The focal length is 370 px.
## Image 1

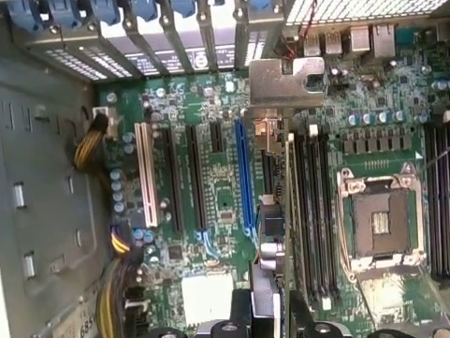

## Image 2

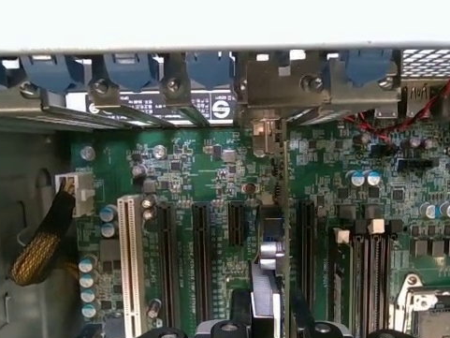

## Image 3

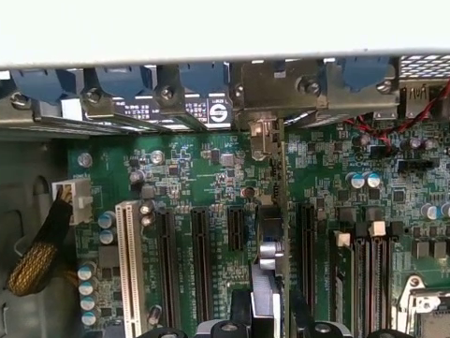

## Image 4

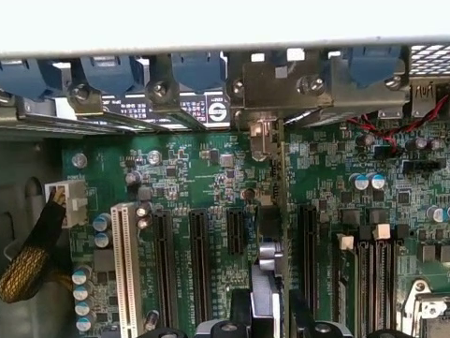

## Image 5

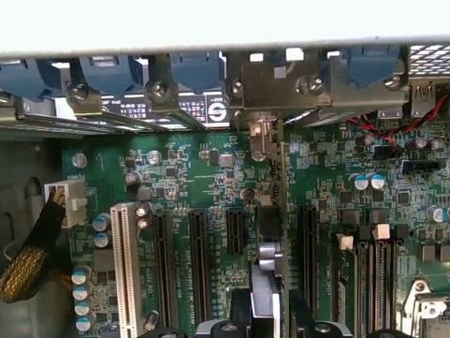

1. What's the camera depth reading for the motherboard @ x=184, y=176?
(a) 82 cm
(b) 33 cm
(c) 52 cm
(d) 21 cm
d
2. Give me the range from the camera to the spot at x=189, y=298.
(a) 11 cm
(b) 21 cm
b
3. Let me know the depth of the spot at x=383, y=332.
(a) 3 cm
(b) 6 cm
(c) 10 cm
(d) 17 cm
c
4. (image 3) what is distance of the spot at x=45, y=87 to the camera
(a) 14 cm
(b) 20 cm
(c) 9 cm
c
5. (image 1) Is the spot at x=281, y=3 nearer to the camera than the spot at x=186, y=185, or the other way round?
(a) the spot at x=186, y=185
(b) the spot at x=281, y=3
b
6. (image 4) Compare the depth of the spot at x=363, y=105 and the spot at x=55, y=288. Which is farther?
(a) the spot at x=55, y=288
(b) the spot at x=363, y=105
a
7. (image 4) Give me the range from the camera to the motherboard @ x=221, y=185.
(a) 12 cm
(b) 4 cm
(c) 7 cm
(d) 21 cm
d
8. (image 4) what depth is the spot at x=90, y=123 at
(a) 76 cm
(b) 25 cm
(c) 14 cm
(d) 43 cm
c
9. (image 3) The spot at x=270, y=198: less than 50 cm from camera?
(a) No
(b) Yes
b
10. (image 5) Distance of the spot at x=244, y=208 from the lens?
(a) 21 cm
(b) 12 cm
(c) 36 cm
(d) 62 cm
a
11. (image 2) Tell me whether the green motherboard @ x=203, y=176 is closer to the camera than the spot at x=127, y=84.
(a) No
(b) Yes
a
